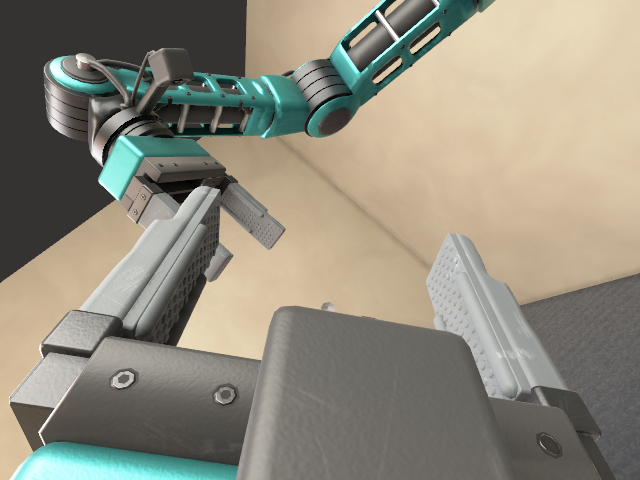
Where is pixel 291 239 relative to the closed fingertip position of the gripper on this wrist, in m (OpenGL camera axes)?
(-0.219, 0.003, -2.595)

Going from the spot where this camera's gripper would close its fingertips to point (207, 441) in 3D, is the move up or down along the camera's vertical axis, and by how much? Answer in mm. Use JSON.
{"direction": "down", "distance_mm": 33}

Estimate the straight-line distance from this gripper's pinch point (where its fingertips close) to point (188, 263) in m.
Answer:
0.066

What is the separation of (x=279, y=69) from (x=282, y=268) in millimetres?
1375

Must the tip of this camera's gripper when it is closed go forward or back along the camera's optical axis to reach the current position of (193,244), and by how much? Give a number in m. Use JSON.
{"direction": "back", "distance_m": 0.043}

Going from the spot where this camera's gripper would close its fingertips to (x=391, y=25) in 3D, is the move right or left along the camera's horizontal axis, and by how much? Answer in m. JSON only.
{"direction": "right", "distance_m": 0.085}

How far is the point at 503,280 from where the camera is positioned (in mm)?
2450

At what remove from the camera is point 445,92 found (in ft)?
5.852

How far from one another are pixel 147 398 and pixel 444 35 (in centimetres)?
53.9

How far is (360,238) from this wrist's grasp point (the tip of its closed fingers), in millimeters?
2737

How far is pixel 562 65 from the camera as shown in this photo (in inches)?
54.67

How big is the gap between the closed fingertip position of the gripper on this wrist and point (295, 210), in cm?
270.5

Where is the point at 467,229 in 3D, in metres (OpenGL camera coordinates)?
(0.946, 0.067, -2.340)

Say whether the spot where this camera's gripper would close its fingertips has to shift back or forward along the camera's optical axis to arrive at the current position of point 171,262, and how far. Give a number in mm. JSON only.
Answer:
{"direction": "back", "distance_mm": 52}

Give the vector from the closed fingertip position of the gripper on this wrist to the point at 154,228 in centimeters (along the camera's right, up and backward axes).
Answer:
(-5.7, 0.3, 4.2)

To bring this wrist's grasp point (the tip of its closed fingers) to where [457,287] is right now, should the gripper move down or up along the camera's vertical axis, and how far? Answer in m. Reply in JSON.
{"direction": "down", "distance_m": 0.018}

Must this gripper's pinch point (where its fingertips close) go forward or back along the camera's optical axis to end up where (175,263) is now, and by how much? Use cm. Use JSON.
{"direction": "back", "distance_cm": 5.2}

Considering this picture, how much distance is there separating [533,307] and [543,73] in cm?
149.8

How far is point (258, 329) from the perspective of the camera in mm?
2471

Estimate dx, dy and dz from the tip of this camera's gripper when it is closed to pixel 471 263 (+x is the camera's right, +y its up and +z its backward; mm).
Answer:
(52, -9, 23)
